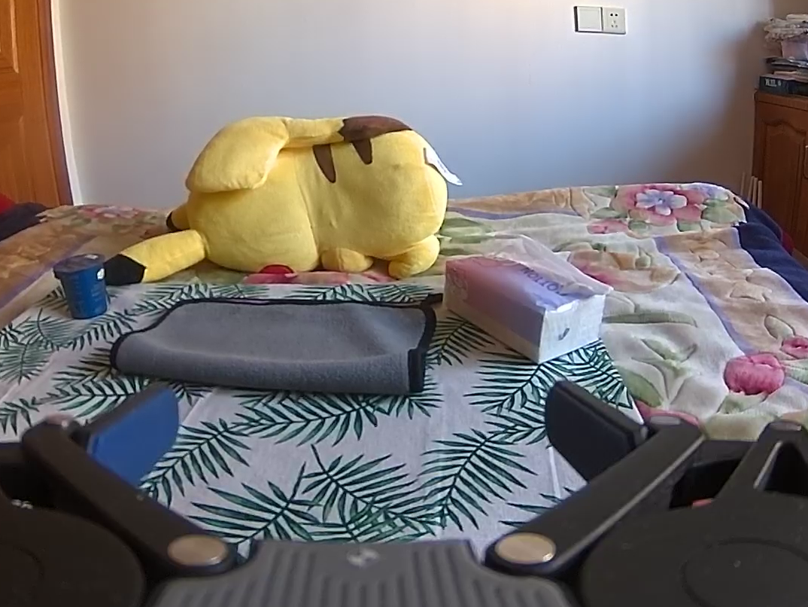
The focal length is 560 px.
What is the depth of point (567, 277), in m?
0.493
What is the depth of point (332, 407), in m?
0.434
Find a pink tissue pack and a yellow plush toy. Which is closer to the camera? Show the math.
Pink tissue pack: pixel (522, 294), depth ~ 48.8 cm
Yellow plush toy: pixel (305, 195), depth ~ 76.6 cm
Comparison: 48.8 < 76.6
Closer to the camera: pink tissue pack
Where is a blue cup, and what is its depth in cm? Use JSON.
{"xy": [83, 276], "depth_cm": 59.1}
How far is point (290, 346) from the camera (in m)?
0.512
